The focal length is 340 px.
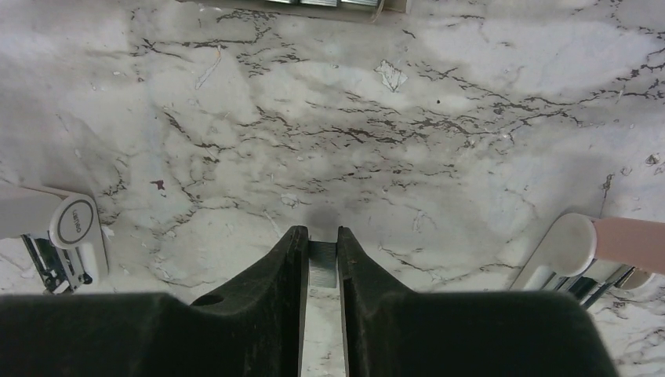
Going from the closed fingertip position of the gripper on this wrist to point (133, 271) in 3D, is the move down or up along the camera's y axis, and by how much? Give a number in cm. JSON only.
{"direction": "down", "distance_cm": 2.6}

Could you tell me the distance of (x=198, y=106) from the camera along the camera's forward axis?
0.453ft

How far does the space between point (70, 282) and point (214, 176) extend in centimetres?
9.8

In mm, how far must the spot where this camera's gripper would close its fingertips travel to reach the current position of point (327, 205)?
14

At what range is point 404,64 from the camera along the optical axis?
0.123 metres

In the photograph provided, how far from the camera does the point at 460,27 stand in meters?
0.115

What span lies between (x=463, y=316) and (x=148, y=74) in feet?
0.476

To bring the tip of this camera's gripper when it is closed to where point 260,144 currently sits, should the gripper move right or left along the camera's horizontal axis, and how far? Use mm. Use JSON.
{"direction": "left", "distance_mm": 26}

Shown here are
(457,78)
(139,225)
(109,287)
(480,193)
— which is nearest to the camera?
(457,78)

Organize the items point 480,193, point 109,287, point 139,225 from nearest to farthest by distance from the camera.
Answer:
1. point 480,193
2. point 139,225
3. point 109,287

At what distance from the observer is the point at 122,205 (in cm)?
16.6

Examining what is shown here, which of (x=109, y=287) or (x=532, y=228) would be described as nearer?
(x=532, y=228)

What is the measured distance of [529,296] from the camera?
33 millimetres

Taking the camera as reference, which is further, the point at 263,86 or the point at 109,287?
the point at 109,287

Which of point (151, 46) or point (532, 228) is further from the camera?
point (532, 228)

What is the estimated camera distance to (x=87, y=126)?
0.483 ft

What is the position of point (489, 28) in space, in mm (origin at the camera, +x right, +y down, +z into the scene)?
(53, -55, 115)

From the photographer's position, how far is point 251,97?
13.4 centimetres

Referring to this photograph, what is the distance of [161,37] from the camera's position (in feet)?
0.414

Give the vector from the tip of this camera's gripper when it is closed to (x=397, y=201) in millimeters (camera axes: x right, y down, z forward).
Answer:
(33, -14, 1)

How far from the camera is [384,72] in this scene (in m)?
0.125

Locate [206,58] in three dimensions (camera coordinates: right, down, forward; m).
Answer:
(-0.049, -0.050, 0.129)

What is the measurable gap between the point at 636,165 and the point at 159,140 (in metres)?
0.196

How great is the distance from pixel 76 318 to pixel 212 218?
13.7cm

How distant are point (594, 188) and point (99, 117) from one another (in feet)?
0.691

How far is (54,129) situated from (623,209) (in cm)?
24.9

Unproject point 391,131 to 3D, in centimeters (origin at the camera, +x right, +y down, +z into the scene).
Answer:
(2.3, -2.3, 13.5)
